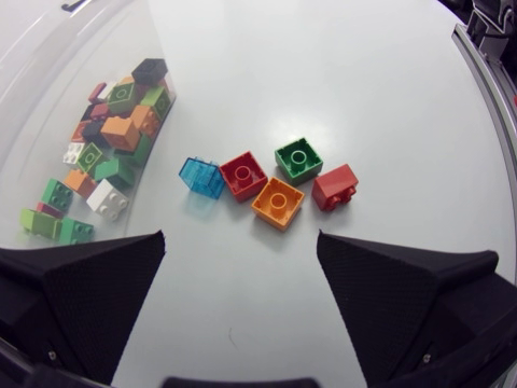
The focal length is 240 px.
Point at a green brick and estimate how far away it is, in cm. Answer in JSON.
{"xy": [298, 161], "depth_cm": 21.7}
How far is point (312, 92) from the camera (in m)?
0.266
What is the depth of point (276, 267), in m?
0.189
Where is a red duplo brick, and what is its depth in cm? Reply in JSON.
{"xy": [334, 184], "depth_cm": 18.0}
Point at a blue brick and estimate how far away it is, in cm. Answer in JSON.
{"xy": [200, 174], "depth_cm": 20.6}
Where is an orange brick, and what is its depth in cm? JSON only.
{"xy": [119, 133], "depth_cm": 20.1}
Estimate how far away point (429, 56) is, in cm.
27.2
